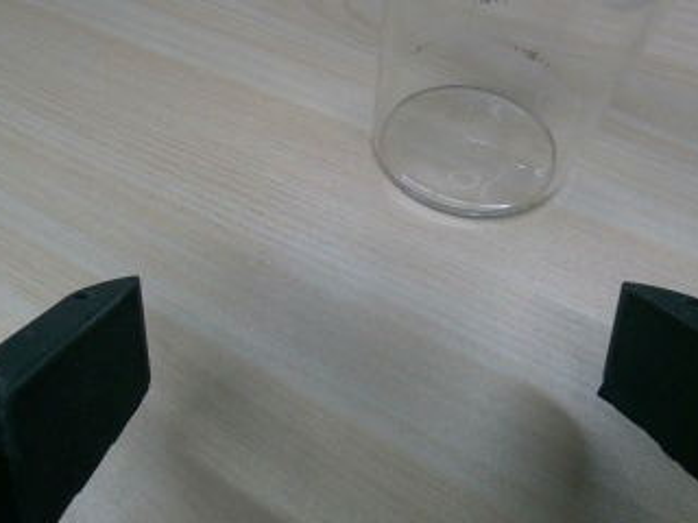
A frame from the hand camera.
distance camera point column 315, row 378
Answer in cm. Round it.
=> I'd estimate 11 cm.
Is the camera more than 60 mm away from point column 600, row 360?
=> Yep.
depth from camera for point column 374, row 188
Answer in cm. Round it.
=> Roughly 14 cm.
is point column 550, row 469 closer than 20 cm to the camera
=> Yep.
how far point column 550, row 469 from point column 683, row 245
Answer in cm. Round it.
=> roughly 7 cm
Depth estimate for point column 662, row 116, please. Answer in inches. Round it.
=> I'd estimate 6 in.
